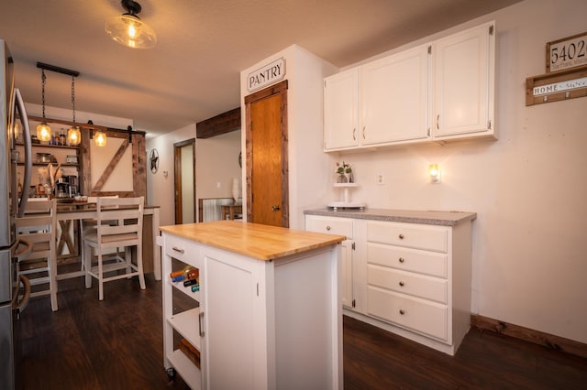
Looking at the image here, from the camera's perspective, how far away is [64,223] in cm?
365

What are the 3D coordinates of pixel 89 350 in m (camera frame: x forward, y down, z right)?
(1.88, 1.08, -1.42)

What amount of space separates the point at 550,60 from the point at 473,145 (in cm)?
70

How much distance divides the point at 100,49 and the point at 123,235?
188 cm

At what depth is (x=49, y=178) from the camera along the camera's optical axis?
12.7 ft

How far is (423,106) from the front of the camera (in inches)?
85.2

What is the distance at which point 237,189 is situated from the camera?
20.0ft

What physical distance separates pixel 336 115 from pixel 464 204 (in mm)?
1408

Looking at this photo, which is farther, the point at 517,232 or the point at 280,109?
the point at 280,109

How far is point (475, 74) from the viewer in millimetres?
1921

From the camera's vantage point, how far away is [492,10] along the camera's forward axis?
2.10 m

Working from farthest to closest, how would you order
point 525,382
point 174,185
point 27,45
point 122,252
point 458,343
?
point 174,185 > point 122,252 > point 27,45 > point 458,343 > point 525,382

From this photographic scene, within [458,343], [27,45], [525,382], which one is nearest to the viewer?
[525,382]

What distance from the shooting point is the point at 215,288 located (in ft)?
3.90

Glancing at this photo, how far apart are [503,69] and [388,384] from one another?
237cm

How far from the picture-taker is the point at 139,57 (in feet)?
9.05

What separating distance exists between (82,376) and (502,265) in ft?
9.74

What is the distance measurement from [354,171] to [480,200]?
46.7 inches

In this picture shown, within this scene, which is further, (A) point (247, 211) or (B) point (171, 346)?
(A) point (247, 211)

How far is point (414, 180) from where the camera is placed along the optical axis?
253cm

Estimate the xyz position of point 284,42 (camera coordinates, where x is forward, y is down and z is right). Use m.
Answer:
(2.53, -1.43, -0.08)

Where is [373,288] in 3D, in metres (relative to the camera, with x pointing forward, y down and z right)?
(2.17, 0.75, 0.64)
